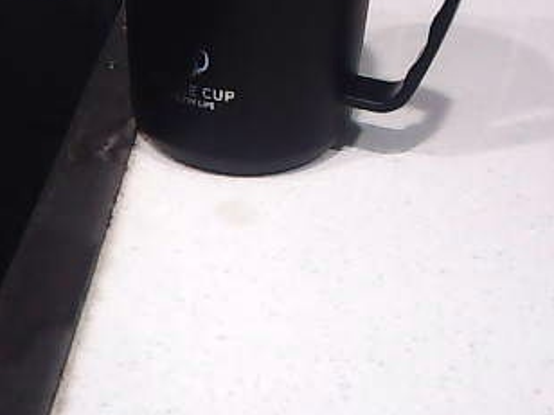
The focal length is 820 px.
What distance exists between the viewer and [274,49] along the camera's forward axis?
0.849ft

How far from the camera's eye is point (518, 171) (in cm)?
30.0

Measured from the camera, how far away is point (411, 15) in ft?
1.339

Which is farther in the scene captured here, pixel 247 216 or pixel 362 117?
pixel 362 117

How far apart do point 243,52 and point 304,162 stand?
5.0 cm

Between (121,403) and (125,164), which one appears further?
(125,164)

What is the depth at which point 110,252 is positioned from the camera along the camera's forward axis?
24.9 cm

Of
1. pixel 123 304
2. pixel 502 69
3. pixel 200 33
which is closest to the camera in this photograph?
pixel 123 304

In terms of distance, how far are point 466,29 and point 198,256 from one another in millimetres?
209

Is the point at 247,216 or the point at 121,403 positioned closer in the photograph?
the point at 121,403

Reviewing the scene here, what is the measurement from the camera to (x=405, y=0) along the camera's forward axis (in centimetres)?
42.2

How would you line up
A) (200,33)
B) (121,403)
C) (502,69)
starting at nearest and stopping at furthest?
(121,403), (200,33), (502,69)

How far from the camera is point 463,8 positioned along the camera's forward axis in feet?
1.367

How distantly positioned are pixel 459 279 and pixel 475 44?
0.169 m

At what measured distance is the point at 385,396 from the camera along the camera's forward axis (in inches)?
8.28

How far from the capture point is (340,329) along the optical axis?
0.751 ft

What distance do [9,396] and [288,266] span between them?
0.301ft

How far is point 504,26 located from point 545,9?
3.1 cm

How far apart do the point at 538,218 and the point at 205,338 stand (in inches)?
4.87

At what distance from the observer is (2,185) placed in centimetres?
45.1

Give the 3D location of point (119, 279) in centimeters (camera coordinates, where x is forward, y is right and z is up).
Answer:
(23.9, -4.7, -2.1)

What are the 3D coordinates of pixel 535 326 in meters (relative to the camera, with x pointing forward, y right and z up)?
(0.236, 0.073, -0.034)

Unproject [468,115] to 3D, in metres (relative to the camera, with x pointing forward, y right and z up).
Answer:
(0.331, 0.075, 0.036)
